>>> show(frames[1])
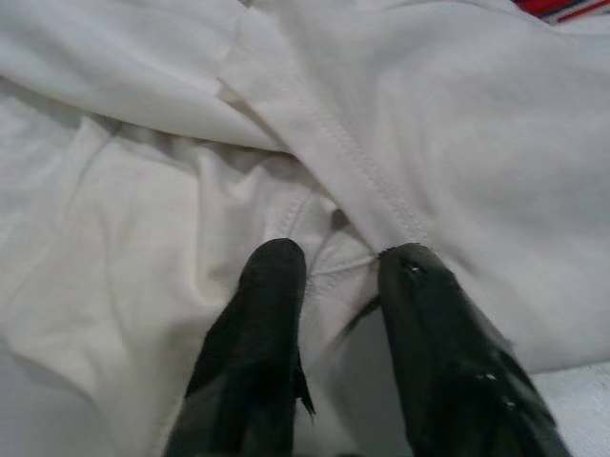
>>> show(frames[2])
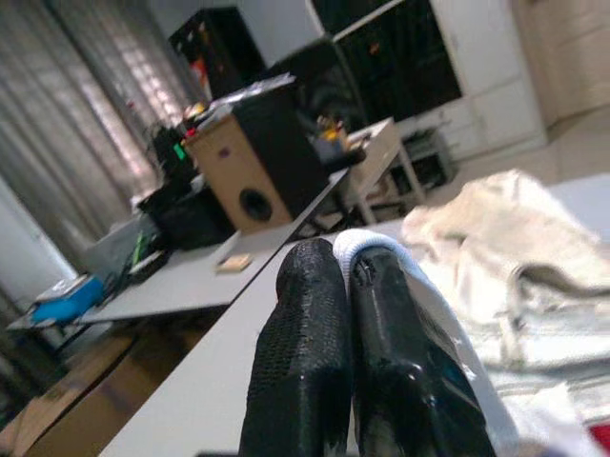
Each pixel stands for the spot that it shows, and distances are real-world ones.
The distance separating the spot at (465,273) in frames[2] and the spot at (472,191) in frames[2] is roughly 21.6 centimetres.
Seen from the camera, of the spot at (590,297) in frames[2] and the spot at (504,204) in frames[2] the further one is the spot at (504,204) in frames[2].
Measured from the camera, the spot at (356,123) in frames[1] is 10.8 centimetres away.
